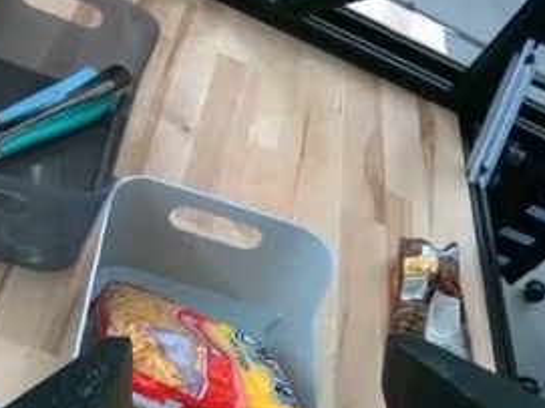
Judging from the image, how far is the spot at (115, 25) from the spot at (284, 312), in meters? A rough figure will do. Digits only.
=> 0.23
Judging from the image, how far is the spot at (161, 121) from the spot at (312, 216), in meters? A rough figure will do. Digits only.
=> 0.14
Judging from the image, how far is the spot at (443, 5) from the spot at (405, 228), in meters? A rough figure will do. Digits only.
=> 2.79
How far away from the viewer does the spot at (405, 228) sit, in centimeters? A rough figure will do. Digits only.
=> 58
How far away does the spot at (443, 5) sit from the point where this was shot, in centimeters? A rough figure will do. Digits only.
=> 313
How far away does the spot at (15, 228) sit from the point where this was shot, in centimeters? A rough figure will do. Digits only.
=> 33
